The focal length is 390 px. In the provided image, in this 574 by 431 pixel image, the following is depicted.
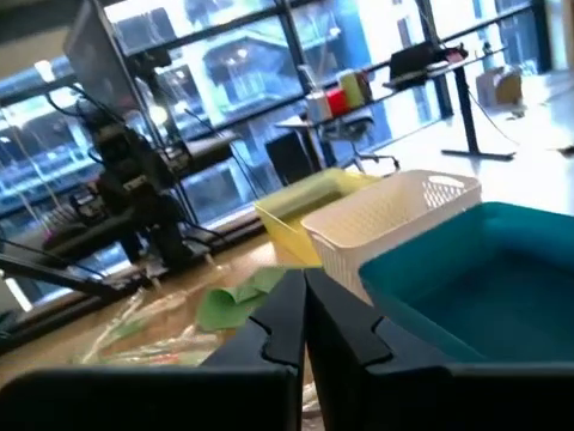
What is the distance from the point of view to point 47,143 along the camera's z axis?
3.074 m

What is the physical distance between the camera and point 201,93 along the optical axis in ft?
11.209

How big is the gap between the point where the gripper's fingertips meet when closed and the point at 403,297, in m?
0.343

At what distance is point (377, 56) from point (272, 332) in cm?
417.5

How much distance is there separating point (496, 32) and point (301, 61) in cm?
219.9

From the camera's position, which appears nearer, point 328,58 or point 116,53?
point 116,53

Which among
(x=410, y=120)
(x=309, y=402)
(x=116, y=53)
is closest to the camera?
(x=309, y=402)

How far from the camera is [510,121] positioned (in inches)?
142.28

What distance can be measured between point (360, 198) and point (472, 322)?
0.234 meters

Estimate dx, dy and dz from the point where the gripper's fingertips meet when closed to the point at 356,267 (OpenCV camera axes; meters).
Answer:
(0.068, 0.037, 0.306)

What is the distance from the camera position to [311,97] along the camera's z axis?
2.447 meters

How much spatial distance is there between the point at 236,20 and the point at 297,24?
56.1cm

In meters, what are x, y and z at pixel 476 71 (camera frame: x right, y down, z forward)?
(1.896, -1.444, 3.942)

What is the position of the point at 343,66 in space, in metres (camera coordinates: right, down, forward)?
(0.543, -1.430, 3.747)

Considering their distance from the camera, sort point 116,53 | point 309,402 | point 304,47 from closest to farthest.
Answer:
point 309,402, point 116,53, point 304,47

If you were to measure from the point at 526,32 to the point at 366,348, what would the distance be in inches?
213.36

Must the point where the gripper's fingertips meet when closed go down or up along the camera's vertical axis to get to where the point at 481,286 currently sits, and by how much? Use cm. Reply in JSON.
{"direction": "down", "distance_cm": 5.6}

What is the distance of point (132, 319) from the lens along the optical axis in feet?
1.956

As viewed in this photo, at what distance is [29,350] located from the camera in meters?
0.625

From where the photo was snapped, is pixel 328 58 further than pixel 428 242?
Yes

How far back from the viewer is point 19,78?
293.6 cm

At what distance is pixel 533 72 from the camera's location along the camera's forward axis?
4462 mm

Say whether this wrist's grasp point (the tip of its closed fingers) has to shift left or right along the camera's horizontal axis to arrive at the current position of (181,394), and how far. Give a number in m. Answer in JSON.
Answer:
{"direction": "left", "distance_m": 0.016}

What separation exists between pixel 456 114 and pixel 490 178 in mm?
1607

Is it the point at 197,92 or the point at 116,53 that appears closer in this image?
the point at 116,53

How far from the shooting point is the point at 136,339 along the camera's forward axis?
545 mm

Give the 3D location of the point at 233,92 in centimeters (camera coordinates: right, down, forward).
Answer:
(-48.2, -110.6, 348.4)
